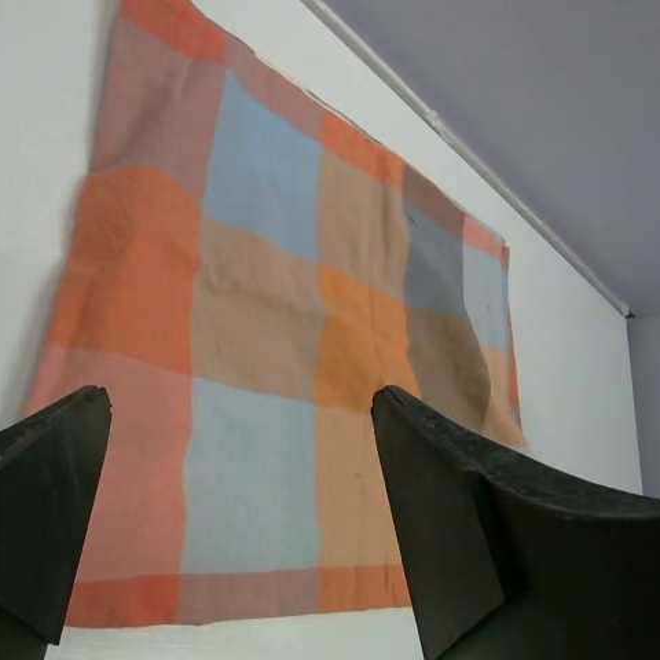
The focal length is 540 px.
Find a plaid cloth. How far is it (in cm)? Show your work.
Location: (266, 271)
Opposite edges: (245, 47), (291, 613)
Span in the image = √((291 - 245)² + (613 - 47)²) = 568 px
Real span ≈ 38.3 cm
Depth = focal length · real span / span in the image = 540 · 38.3 / 568 = 36.4 cm
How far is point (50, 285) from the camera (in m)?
0.265
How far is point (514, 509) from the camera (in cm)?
7.0
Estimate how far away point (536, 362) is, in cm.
59.1
